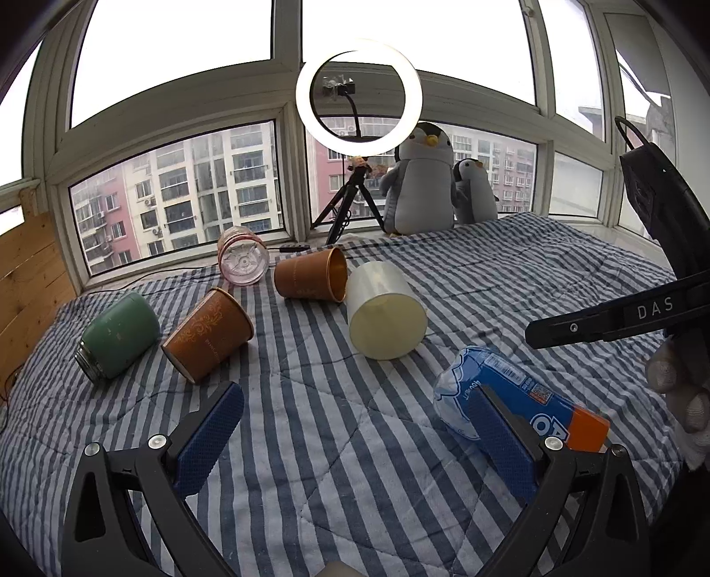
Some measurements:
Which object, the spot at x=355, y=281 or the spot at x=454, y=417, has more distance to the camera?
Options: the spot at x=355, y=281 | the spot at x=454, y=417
the spot at x=355, y=281
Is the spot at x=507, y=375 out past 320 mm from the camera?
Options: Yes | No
No
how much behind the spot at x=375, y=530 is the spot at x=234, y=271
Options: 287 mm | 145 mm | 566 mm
287 mm
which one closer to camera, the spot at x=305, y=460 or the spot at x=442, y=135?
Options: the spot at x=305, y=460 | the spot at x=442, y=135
the spot at x=305, y=460
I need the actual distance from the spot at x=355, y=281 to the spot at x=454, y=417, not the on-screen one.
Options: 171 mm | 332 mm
171 mm
